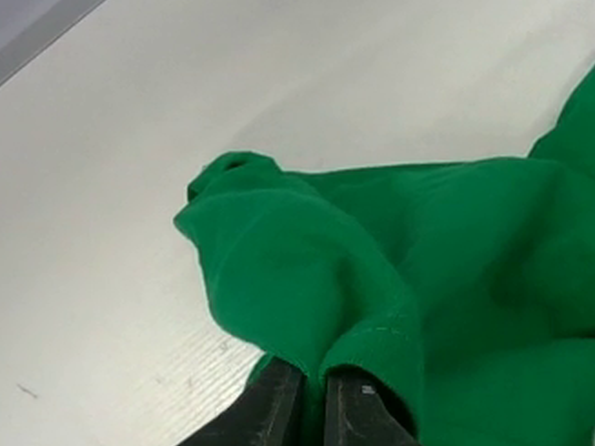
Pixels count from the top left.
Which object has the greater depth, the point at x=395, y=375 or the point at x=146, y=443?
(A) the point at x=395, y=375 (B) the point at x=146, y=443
B
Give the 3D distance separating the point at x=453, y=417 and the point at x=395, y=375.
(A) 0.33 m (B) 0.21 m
B
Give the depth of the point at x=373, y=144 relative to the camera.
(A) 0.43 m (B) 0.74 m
A
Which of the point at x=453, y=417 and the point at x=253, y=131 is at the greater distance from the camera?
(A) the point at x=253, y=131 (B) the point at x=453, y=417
A
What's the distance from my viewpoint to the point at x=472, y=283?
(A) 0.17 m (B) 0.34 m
B
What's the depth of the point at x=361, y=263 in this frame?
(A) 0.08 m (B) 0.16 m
B
